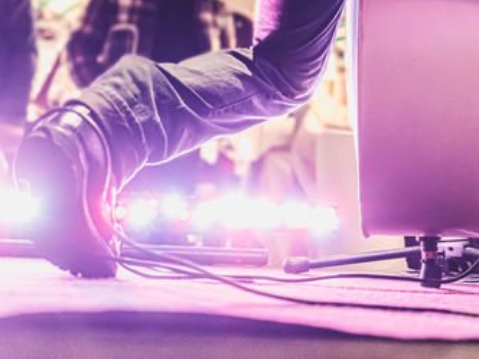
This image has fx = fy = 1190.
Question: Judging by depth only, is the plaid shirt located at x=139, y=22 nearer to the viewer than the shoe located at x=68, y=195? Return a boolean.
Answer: False

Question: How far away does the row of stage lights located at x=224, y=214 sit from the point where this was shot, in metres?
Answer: 3.204 m

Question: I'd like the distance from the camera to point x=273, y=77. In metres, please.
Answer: 2.135 m

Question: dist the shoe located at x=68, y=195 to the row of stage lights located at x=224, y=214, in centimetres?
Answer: 139.2 cm

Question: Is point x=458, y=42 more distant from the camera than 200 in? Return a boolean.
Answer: False

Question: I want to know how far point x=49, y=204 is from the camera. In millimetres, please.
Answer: 1819 mm

